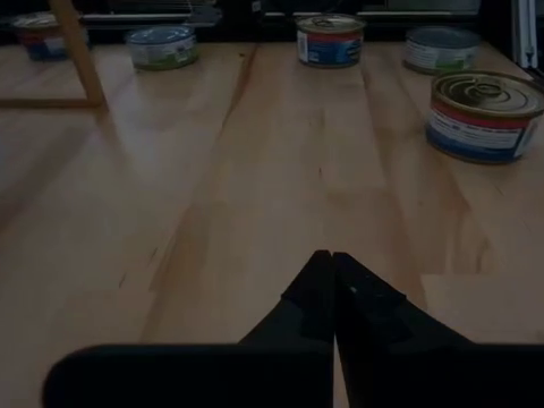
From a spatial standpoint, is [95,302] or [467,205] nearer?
[95,302]

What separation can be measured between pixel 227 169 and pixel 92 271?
0.114m

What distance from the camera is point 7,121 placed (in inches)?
14.24

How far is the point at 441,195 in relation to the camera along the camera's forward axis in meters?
0.238

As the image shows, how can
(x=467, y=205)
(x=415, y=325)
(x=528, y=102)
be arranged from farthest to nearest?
1. (x=528, y=102)
2. (x=467, y=205)
3. (x=415, y=325)

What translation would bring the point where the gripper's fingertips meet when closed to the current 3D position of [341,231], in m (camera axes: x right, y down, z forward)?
(0.023, -0.003, 0.110)

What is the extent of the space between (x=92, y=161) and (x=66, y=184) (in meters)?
0.030

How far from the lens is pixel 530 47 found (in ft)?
1.360

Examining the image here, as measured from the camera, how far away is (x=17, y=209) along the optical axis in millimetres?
255

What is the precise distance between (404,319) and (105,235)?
8.13 inches

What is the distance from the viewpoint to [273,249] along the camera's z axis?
21.1 centimetres

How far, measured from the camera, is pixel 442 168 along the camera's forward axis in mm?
263

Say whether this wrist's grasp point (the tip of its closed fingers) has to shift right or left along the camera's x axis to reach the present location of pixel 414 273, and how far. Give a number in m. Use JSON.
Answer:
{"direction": "right", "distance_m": 0.057}

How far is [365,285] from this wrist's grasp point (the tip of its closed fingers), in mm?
28

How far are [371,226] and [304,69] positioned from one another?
0.276 meters

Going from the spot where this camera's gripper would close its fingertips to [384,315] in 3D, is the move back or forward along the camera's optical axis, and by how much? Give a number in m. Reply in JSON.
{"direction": "back", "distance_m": 0.042}

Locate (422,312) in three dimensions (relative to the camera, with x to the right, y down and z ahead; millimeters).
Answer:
(29, 21, 67)

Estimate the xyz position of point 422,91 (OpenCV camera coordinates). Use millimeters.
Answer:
(158, -118, 373)

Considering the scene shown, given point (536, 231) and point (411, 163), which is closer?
point (536, 231)

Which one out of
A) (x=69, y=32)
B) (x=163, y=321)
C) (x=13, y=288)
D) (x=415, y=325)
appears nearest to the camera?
(x=415, y=325)

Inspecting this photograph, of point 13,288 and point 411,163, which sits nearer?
point 13,288

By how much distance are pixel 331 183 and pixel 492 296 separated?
0.124m

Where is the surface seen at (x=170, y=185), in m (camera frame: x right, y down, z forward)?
(-0.071, -0.013, 0.266)

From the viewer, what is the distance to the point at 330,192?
0.249m

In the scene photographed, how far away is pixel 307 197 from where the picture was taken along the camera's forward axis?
245 mm

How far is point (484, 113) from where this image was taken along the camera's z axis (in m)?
0.242

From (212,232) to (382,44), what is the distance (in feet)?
1.335
